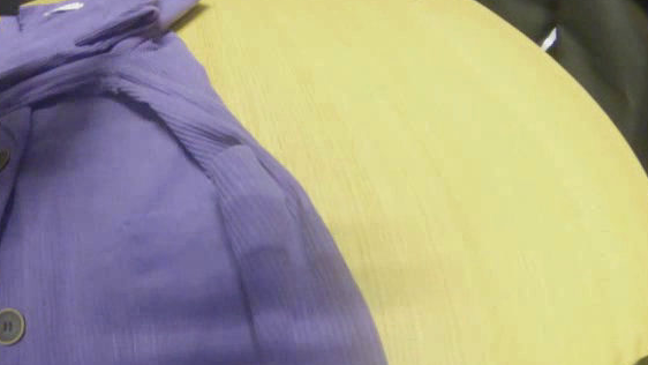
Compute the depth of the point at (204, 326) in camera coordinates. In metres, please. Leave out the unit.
0.13
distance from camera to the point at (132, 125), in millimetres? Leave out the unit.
202
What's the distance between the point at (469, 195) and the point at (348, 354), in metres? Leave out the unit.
0.13
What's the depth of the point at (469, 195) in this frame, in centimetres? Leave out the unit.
22
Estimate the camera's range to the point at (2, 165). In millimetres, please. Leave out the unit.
166
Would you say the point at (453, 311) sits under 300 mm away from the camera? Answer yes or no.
Yes.
